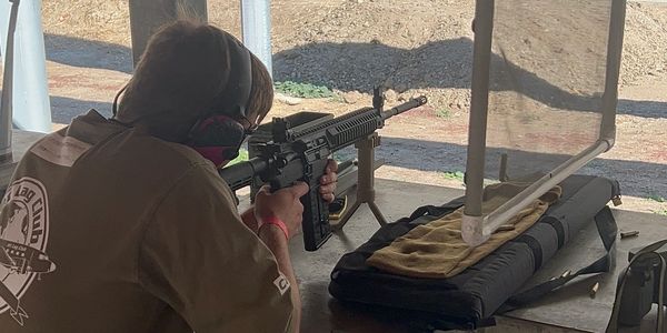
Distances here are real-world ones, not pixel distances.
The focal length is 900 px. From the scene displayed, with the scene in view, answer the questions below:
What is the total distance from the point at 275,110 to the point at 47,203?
5.43 m

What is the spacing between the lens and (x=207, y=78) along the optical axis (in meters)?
1.18

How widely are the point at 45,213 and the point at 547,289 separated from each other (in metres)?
0.81

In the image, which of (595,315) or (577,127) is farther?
(577,127)

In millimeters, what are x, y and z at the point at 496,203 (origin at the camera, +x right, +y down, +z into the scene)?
(238, 54, 1324)

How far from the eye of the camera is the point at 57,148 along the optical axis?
120 cm

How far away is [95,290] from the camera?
43.1 inches

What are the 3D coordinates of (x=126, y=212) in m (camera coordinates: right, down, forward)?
(-0.25, 0.06, 1.09)

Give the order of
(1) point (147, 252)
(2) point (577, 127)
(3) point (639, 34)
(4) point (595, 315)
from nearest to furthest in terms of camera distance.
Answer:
1. (1) point (147, 252)
2. (4) point (595, 315)
3. (2) point (577, 127)
4. (3) point (639, 34)

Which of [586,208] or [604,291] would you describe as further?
[586,208]

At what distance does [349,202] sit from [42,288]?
1048 millimetres

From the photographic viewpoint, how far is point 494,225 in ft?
4.23

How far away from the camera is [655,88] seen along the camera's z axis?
651 centimetres

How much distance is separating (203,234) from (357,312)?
1.52 feet

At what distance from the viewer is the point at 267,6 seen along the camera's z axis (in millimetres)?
3832

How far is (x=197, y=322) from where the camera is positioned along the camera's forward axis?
1.09 metres

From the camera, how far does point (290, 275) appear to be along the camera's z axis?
4.14 ft

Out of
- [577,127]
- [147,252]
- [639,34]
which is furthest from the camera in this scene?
[639,34]

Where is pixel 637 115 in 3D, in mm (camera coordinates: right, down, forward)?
(2030, -338, 6043)

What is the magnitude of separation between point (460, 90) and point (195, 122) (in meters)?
5.74

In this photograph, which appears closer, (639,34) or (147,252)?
(147,252)

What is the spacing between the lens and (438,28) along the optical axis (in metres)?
7.71

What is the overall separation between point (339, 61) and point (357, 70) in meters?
0.33
